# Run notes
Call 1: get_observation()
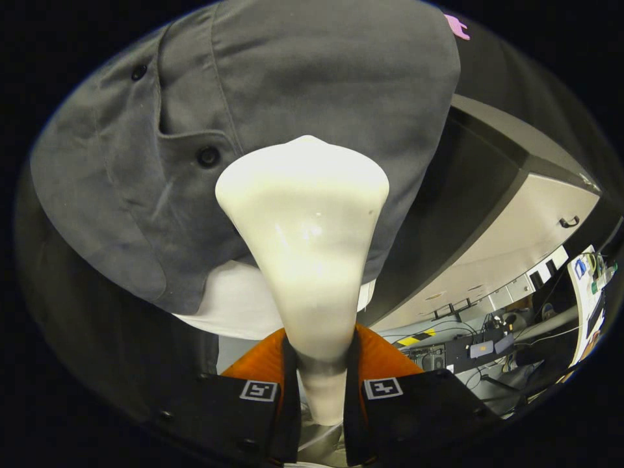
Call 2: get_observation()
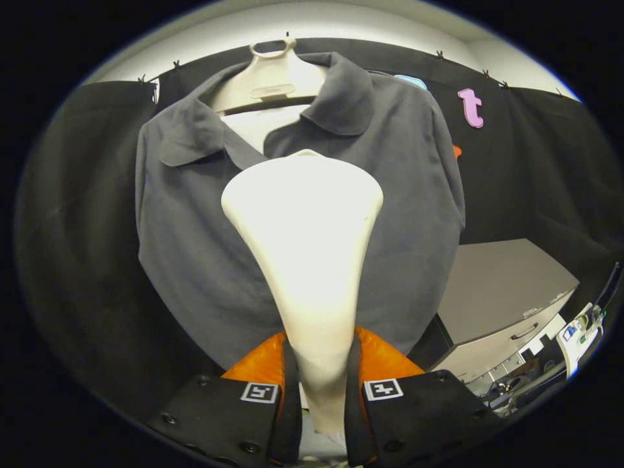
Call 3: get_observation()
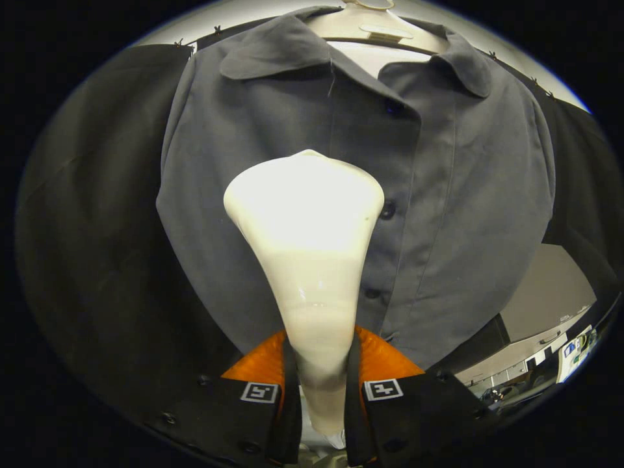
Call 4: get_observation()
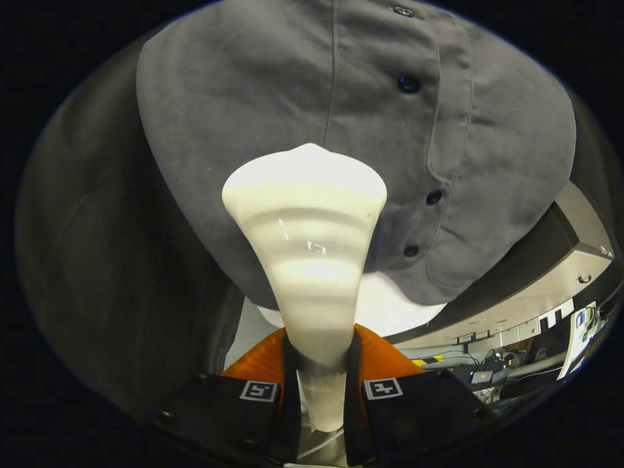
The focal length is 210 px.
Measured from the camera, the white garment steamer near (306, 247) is 112 mm away.
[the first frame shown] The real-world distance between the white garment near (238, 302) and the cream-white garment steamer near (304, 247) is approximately 187 mm.
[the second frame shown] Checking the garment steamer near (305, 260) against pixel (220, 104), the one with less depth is the garment steamer near (305, 260).
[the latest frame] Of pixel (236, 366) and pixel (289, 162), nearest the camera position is pixel (236, 366).
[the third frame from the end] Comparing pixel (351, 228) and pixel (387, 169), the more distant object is pixel (387, 169).
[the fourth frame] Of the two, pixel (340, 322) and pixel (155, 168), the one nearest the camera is pixel (340, 322).
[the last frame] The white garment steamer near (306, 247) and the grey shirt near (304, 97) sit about 100 mm from each other.
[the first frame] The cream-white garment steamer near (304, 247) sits 112 mm from the camera.
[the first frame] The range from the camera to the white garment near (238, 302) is 247 mm.
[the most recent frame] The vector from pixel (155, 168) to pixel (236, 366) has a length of 179 mm.
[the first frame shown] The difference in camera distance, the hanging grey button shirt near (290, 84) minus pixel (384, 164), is -42 mm.
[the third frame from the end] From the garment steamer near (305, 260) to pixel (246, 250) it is 150 mm.
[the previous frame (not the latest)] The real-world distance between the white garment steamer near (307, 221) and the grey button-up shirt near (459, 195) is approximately 148 mm.
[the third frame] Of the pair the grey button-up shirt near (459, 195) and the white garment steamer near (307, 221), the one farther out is the grey button-up shirt.
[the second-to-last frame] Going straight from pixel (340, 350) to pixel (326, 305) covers 34 mm.
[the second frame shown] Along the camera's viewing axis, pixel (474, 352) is 257 mm out.
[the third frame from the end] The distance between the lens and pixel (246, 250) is 240 mm.
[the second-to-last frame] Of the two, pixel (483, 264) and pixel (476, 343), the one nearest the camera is pixel (483, 264).
